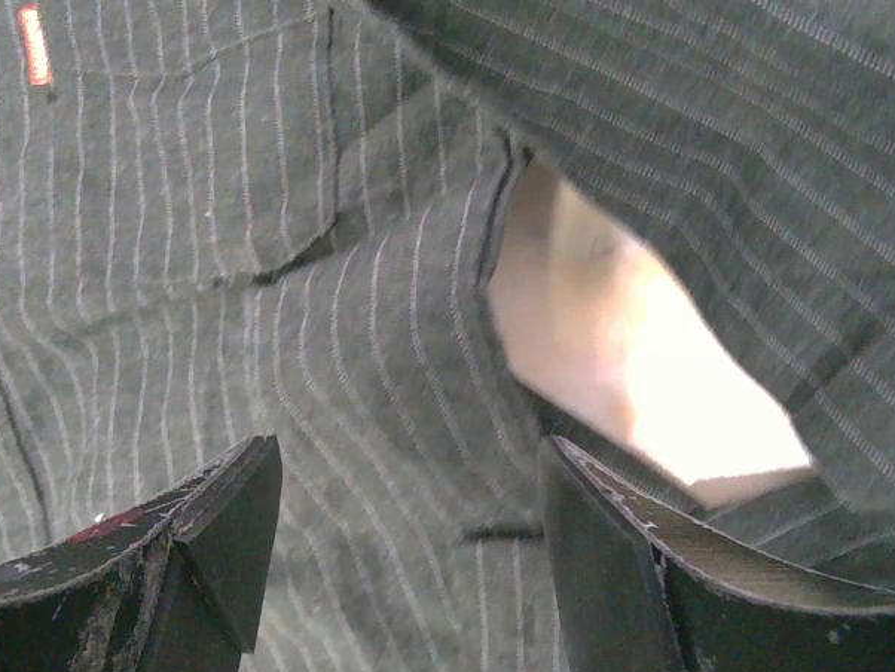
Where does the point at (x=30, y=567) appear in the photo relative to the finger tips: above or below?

The point at (x=30, y=567) appears below the finger tips in the photo.

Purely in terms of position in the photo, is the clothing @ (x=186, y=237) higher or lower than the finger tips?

The clothing @ (x=186, y=237) is higher in the photo.

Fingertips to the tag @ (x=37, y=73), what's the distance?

The fingertips are 20.1 centimetres from the tag @ (x=37, y=73).

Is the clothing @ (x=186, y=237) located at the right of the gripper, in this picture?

No.

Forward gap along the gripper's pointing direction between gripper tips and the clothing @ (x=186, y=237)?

Close to 9.5 centimetres.

